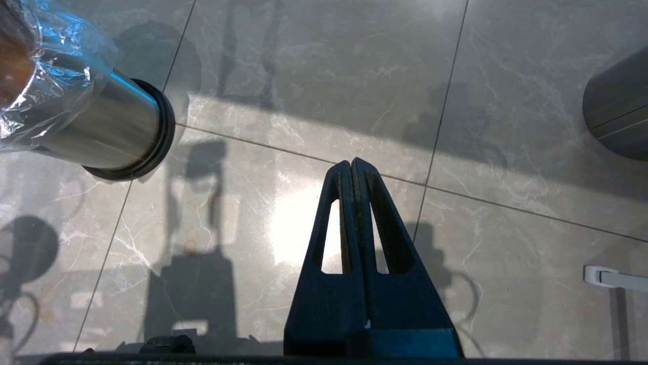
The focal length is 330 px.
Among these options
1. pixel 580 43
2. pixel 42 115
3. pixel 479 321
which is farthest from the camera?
pixel 580 43

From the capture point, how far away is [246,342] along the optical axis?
24.41 inches

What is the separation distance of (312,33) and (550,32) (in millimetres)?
490

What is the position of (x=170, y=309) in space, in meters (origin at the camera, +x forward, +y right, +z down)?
(0.639, -0.308, 0.242)

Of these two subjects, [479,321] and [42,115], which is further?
[479,321]

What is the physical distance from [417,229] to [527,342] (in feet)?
0.909

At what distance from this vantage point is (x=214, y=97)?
69.1 cm

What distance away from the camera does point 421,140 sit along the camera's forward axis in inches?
25.52

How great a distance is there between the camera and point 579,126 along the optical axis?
0.631 m

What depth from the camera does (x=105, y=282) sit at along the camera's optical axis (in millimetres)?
655

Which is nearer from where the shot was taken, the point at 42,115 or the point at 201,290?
the point at 42,115

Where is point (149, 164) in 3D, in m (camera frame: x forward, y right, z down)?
(0.667, -0.365, -0.047)

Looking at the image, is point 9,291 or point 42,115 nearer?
point 42,115

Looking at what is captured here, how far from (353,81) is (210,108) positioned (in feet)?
1.007

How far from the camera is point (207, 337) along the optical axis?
2.055ft

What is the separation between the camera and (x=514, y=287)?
599 millimetres

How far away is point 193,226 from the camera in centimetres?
65.8

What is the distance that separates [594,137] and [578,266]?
253 mm

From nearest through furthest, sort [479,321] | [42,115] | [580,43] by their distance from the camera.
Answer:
[42,115] < [479,321] < [580,43]

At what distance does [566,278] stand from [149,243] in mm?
807

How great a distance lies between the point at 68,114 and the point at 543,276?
811mm

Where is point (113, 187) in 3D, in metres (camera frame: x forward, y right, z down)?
(0.680, -0.450, 0.001)

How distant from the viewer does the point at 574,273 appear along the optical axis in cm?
59.6
